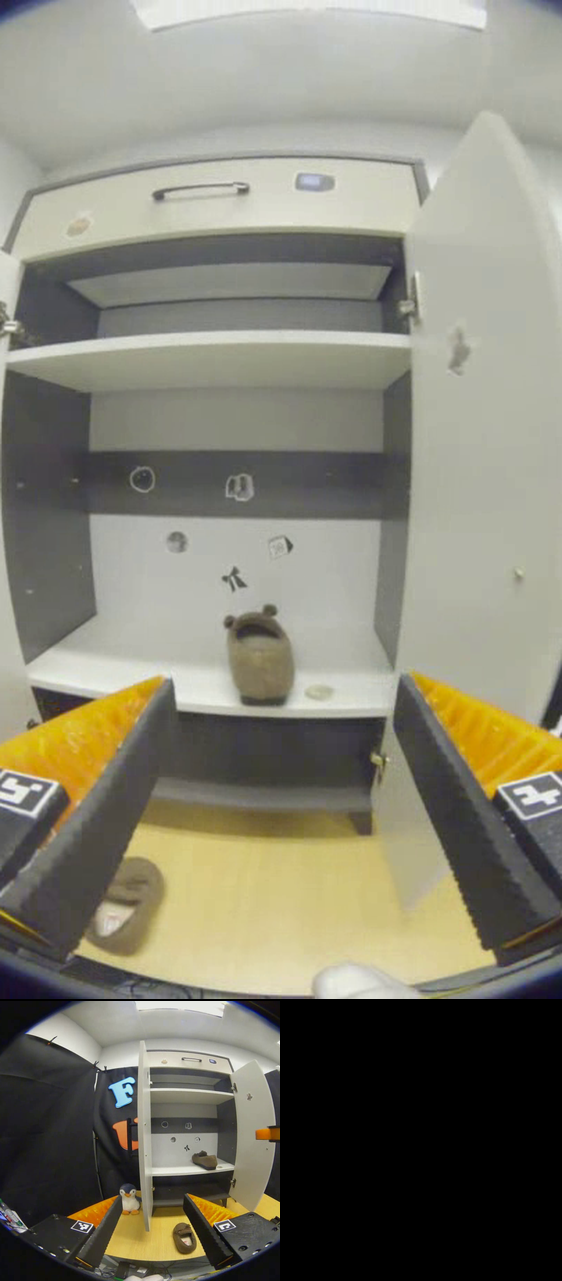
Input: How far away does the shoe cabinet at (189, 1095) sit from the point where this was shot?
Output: Depth: 58.0 cm.
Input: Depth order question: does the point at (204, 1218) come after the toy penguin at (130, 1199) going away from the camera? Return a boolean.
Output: false
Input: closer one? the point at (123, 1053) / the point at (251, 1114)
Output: The point at (251, 1114), I think.
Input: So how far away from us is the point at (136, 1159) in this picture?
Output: Looks like 104.0 cm.
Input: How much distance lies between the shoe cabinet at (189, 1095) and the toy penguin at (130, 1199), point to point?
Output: I get 72.8 cm.
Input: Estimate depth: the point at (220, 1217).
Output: The camera is 7.2 cm from the point at (220, 1217).
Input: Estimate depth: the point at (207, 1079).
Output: The camera is 59.8 cm from the point at (207, 1079).
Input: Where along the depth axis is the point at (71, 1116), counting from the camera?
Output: Estimated at 79.8 cm.
